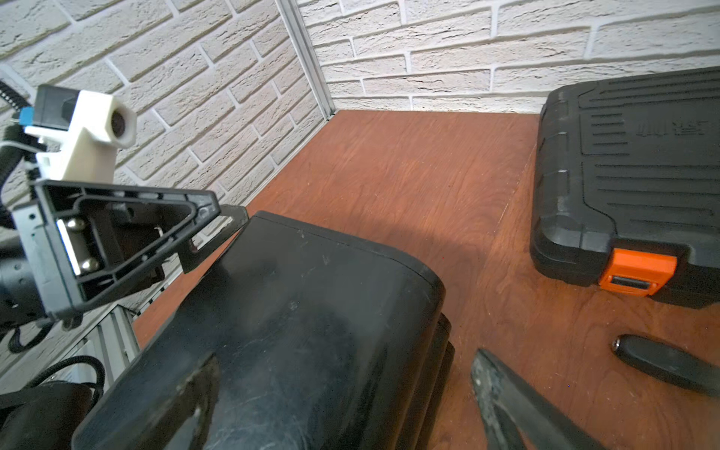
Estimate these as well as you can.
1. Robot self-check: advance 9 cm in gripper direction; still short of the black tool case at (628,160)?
yes
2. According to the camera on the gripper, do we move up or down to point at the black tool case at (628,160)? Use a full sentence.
To line up on the black tool case at (628,160), the camera view shows the gripper should go up.
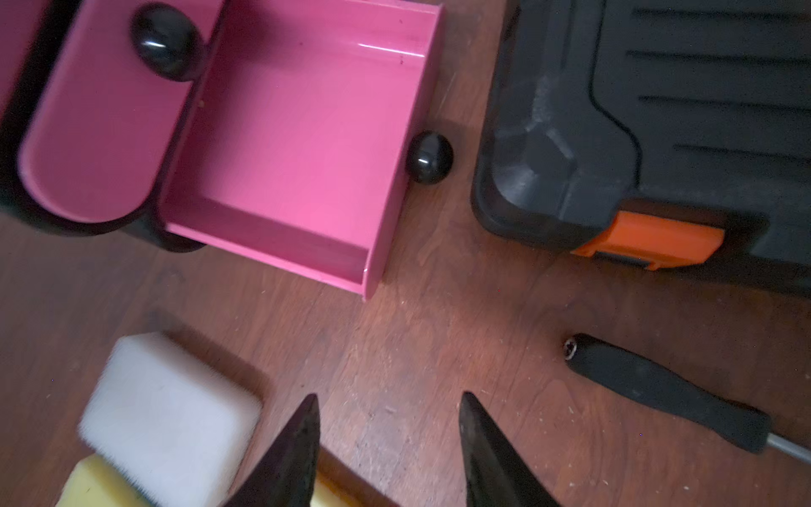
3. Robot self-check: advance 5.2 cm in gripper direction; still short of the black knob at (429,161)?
yes
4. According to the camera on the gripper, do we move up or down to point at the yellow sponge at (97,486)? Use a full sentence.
To line up on the yellow sponge at (97,486), the camera view shows the gripper should go down.
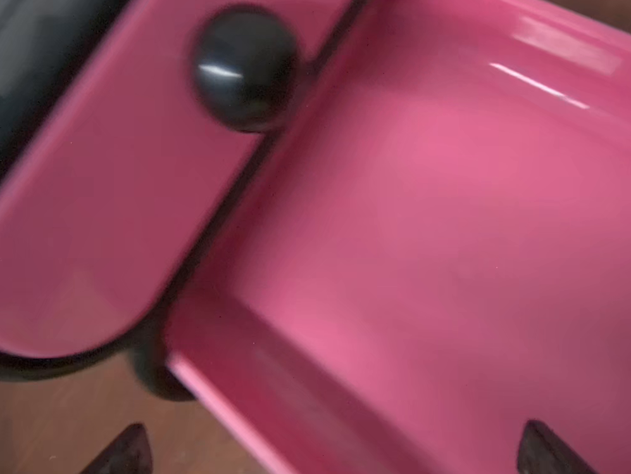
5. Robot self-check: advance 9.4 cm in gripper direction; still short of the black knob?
no
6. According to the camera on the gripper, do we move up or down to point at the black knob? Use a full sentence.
To line up on the black knob, the camera view shows the gripper should go up.
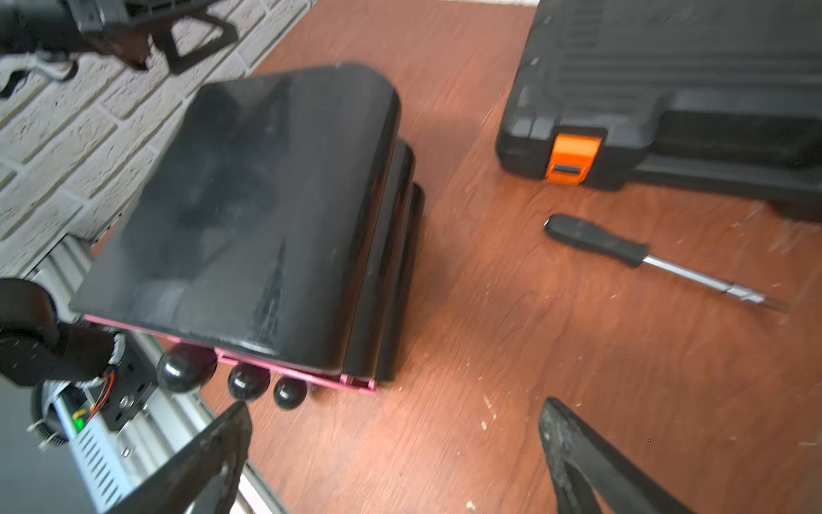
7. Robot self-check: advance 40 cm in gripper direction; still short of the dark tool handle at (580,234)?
no
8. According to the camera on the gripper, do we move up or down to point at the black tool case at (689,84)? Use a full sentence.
To line up on the black tool case at (689,84), the camera view shows the gripper should go up.
